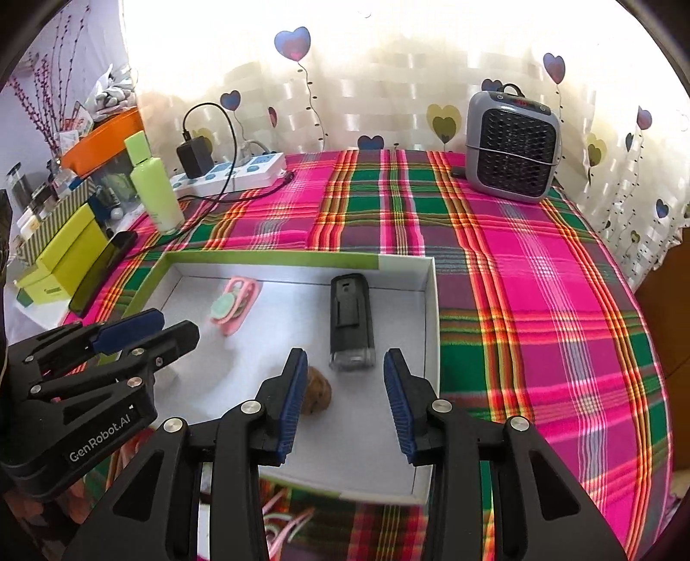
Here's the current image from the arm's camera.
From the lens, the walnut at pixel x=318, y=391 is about 5.2 inches away.
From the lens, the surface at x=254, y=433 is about 2.7 inches away.
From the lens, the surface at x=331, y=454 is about 5.1 inches away.
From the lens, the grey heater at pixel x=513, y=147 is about 8.6 inches away.
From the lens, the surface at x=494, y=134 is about 8.7 inches away.
